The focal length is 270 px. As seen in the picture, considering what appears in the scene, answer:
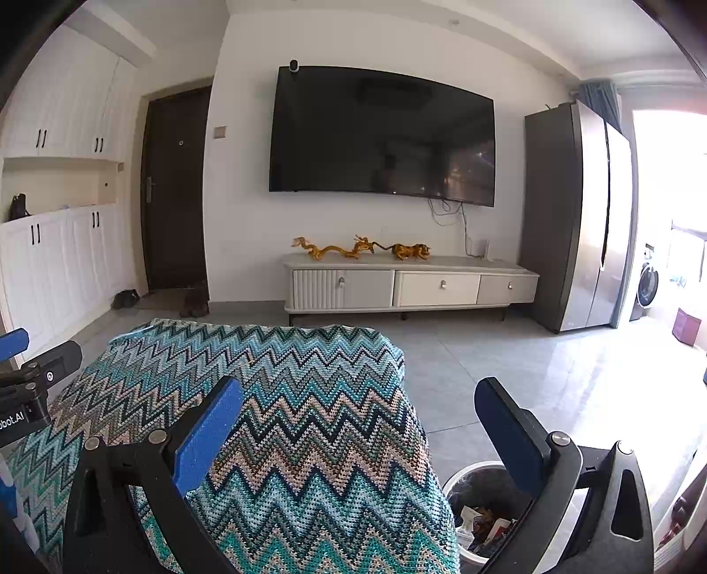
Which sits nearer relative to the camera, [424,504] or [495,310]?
[424,504]

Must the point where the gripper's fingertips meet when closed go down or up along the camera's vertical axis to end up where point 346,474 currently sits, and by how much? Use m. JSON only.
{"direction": "down", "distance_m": 0.147}

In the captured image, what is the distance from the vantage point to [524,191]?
182.5 centimetres

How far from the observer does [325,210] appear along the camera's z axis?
5.368ft

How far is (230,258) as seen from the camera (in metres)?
1.662

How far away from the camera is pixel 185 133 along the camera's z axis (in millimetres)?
1766

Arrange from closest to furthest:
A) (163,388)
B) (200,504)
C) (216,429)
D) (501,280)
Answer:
(216,429) → (200,504) → (163,388) → (501,280)

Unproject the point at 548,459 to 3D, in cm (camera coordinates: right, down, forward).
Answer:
(5.5, 4.6, 5.4)

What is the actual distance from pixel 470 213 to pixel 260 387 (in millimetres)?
1909

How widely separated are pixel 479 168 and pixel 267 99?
154.7 centimetres

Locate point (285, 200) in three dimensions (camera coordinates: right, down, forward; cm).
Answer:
(-45.7, -62.4, 157.6)

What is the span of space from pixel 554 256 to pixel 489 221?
1.901 ft

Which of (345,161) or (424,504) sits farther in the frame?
(345,161)

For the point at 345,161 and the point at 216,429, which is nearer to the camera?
the point at 216,429

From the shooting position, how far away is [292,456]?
0.264 m

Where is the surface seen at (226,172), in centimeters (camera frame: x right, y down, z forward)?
(-86.0, -83.0, 147.6)

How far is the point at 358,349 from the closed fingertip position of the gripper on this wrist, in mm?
376

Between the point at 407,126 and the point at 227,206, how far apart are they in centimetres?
128.8

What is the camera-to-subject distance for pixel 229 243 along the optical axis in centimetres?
162.7

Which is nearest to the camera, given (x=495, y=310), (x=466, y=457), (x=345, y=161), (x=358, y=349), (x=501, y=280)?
(x=358, y=349)

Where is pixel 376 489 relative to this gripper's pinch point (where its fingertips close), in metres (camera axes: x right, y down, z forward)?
(0.017, 0.154, 0.099)

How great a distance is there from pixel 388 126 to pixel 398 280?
1.012 meters

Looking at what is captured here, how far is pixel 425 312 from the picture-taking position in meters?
1.905

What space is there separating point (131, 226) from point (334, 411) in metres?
2.708

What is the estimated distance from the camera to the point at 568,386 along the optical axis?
105.7 cm

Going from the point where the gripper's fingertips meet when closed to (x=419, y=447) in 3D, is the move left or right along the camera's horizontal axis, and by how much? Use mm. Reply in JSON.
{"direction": "right", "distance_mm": 71}

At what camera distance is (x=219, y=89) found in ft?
4.132
